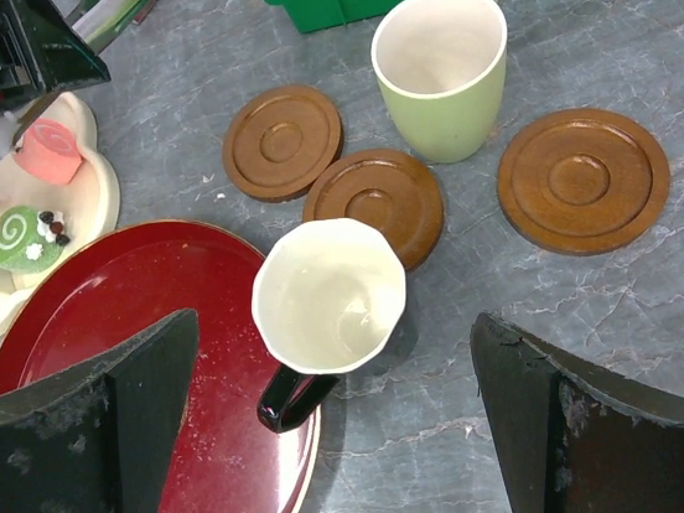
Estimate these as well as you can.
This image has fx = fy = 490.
Prompt: depth of the black mug at (327, 295)
Response: 0.305 m.

Prompt: What's the camera depth reading for the pale green mug at (440, 67)?
Response: 0.361 m.

Prompt: At what distance from the camera does pixel (110, 377) appear?
Response: 0.094 m.

